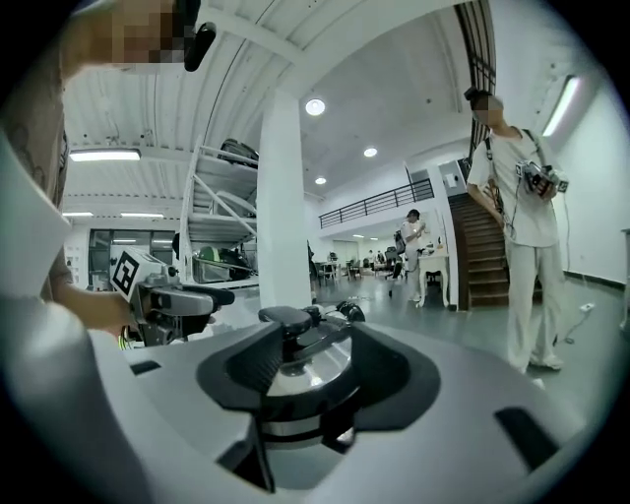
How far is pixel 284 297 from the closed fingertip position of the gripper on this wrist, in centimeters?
74.8

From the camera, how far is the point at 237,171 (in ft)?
3.291

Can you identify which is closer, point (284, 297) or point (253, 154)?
point (284, 297)

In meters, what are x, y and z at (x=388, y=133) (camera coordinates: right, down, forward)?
(2.787, -4.354, 4.422)

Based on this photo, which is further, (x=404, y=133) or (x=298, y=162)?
(x=404, y=133)

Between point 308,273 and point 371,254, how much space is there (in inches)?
247.53

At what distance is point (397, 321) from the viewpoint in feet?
5.377

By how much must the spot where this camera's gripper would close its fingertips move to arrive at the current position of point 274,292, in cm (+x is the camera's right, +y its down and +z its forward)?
(-21.1, 18.7, 66.3)

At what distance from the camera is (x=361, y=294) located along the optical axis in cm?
315.2

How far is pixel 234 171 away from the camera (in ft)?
3.288

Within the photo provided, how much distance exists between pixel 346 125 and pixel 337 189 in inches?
135.98

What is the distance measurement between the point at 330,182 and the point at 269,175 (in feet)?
23.237

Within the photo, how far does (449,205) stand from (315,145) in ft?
17.148

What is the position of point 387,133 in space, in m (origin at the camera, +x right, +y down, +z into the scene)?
(2.752, -4.358, 4.436)

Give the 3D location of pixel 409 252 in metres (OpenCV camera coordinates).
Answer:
(1.596, 0.066, 2.258)

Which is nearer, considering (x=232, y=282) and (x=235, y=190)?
(x=232, y=282)

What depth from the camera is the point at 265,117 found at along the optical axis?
3.247 ft

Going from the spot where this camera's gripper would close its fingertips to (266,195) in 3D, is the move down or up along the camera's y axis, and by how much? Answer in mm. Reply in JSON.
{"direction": "up", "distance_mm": 376}

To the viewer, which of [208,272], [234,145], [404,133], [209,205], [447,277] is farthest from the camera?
[404,133]

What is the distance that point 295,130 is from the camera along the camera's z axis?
3.243ft

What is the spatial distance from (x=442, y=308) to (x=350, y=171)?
665.1 cm

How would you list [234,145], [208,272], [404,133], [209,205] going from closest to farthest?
[208,272] → [234,145] → [209,205] → [404,133]

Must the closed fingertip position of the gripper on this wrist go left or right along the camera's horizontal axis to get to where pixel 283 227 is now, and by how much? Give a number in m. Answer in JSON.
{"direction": "left", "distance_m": 0.171}

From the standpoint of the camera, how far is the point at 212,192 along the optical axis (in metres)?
0.782

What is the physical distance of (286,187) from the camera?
2.933 ft

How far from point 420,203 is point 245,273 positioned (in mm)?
6282

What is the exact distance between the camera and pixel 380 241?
21.098ft
